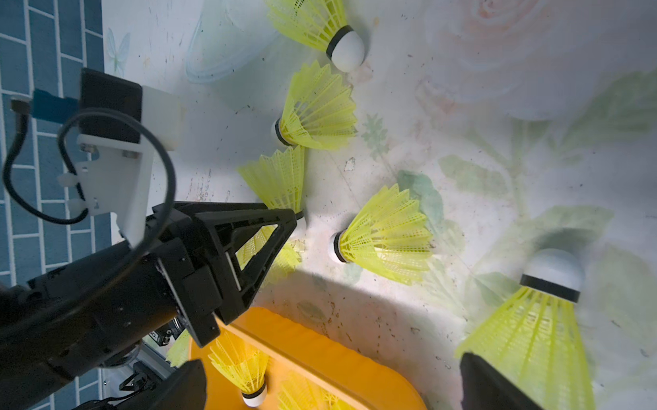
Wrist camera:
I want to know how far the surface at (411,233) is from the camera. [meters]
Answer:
roughly 0.196 meters
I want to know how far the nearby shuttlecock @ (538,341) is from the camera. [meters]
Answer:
roughly 0.138 meters
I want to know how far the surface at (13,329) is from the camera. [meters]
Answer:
roughly 0.113 meters
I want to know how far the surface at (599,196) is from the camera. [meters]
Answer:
roughly 0.153 meters
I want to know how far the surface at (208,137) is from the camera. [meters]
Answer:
roughly 0.350 meters
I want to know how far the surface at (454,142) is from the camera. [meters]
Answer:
roughly 0.193 meters
